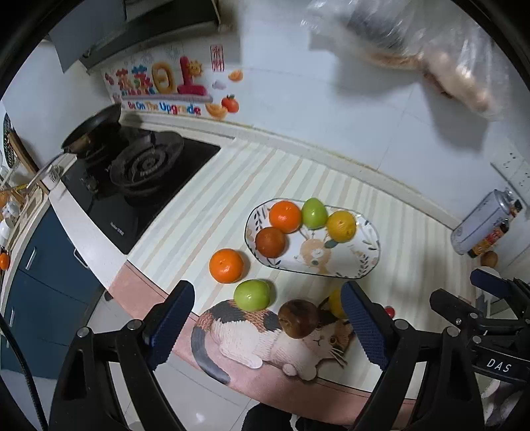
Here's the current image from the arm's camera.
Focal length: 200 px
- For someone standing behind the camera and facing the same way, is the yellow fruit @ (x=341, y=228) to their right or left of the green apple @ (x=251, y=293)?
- right
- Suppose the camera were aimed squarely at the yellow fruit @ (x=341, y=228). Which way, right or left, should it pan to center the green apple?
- left
